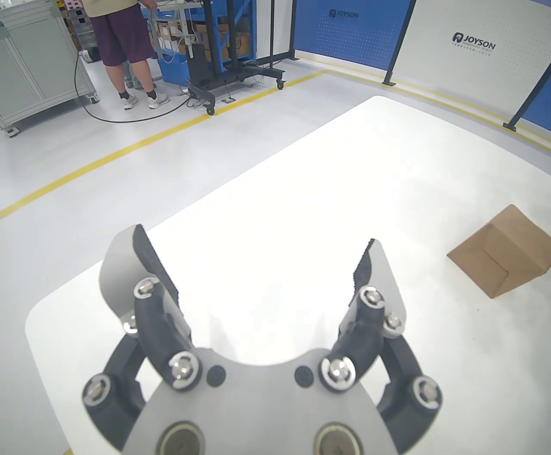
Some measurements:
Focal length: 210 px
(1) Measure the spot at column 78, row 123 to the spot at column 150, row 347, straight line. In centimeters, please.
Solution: 270
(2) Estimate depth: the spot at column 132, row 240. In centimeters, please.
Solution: 9
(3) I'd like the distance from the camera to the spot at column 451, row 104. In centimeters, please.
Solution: 217
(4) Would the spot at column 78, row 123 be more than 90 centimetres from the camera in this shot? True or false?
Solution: true
